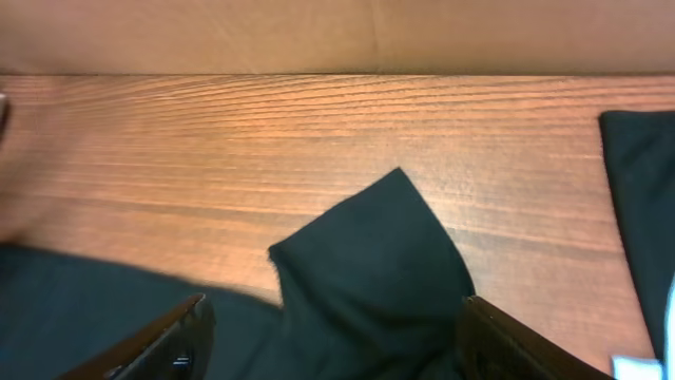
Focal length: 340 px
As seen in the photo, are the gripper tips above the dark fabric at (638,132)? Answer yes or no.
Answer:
No
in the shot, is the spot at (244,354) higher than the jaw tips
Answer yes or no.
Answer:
No
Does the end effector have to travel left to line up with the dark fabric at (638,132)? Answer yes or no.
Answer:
No
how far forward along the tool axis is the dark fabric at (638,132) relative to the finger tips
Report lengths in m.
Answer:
0.221 m
